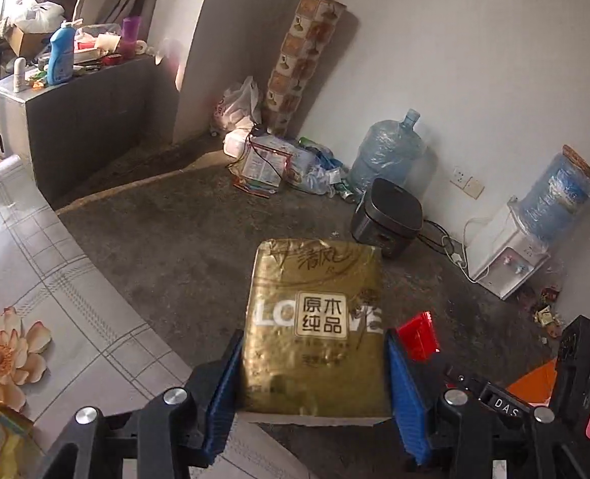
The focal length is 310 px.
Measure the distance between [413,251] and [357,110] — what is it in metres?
0.733

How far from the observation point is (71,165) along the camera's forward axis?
0.832 m

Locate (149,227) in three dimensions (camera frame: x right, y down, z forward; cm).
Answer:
(-45.8, -4.4, 90.7)

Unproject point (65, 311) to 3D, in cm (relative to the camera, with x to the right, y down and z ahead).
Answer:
(-20.5, 5.9, 21.5)

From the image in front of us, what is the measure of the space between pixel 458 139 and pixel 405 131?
11.85 inches

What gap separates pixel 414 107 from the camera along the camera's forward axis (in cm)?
128.6

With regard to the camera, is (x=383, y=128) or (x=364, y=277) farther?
(x=383, y=128)

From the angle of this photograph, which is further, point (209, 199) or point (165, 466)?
point (209, 199)

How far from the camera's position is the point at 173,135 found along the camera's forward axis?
122.2 cm

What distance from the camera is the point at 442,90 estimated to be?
1183mm

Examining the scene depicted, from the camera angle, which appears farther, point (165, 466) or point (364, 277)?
point (364, 277)

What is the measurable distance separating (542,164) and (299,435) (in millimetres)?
1512

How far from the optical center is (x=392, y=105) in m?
1.330

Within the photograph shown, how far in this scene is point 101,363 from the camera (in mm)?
200

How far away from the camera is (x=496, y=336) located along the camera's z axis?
109.8cm

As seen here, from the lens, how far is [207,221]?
1006mm

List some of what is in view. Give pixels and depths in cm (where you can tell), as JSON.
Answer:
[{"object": "flowered worktop", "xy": [32, 276]}, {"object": "gold tissue pack", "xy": [316, 327], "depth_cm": 10.2}, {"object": "concrete floor", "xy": [169, 246], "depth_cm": 88.2}]

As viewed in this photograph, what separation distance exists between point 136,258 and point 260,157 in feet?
2.127
